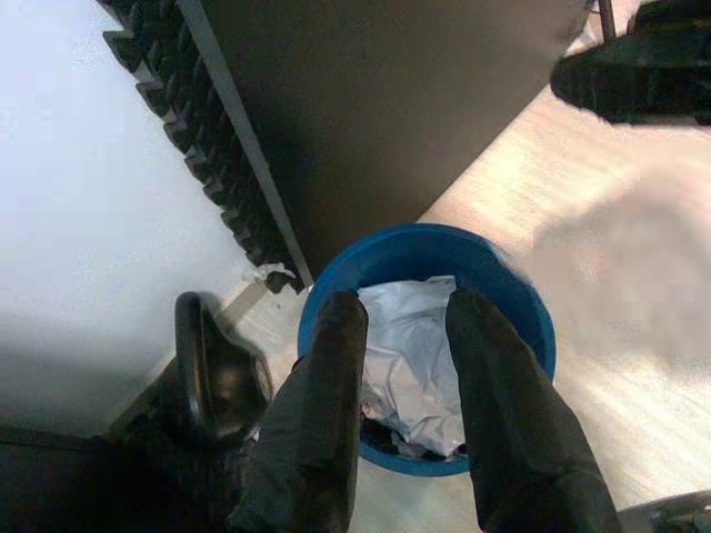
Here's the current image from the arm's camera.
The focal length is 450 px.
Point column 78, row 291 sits 55.0 centimeters from the camera.
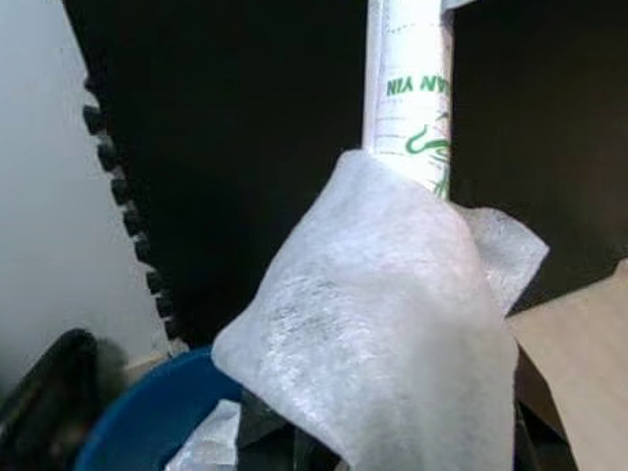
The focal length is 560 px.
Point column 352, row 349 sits 6.5 centimeters from the camera.
